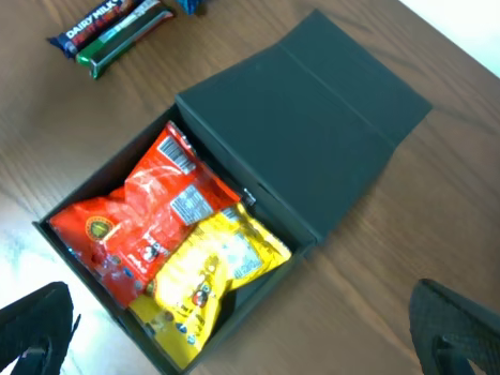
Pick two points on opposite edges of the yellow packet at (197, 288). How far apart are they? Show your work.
True size ≈ 15.3 cm
Opposite edges: (153, 335), (259, 224)
Size in pixels = √((259 - 153)² + (335 - 224)²) = 153 px
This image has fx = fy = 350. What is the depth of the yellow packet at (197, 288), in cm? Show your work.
Distance from the camera = focal length × true size / size in pixels = 350 × 15.3 / 153 = 35.0 cm
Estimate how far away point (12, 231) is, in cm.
40.0
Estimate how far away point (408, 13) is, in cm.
46.6
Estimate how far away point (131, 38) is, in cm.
43.6
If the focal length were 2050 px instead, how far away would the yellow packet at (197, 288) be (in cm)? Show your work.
Distance from the camera = focal length × true size / size in pixels = 2050 × 15.3 / 153 = 205.0 cm
